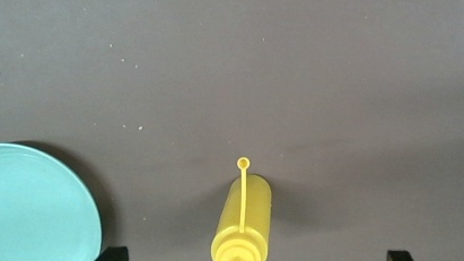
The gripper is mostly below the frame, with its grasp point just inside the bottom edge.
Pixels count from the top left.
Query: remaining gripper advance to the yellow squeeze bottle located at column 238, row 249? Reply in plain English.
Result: Roughly 17.7 centimetres.
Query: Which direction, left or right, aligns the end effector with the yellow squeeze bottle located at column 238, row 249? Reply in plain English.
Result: Going by the photo, left.
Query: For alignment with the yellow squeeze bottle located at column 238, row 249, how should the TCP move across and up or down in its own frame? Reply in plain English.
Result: Move the gripper 2.9 centimetres to the left and 8.1 centimetres down.
